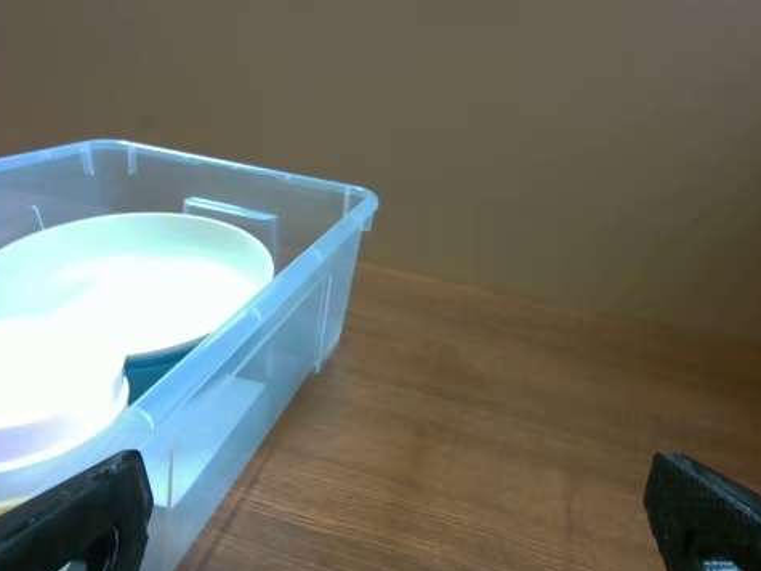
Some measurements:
Input: I need to know whether the container at <197, 422> is less than 7 cm from the hand's fingertips.
Output: No.
Input: Work out how far the white bowl at <148, 275> is from the camera's viewpoint. Use cm. Tell me briefly.
Output: Close to 43.7 cm.
Input: Operator check: the white bowl at <148, 275> left or right of TCP? Tell me briefly.
Output: The white bowl at <148, 275>? left.
